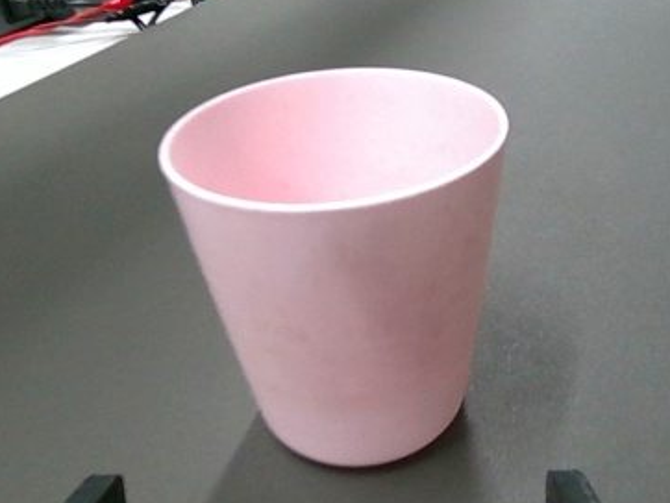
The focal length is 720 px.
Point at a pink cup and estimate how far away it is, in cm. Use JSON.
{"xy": [319, 302], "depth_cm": 14.2}
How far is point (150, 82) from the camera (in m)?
0.452
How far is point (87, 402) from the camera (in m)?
0.206
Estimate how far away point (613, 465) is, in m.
0.175
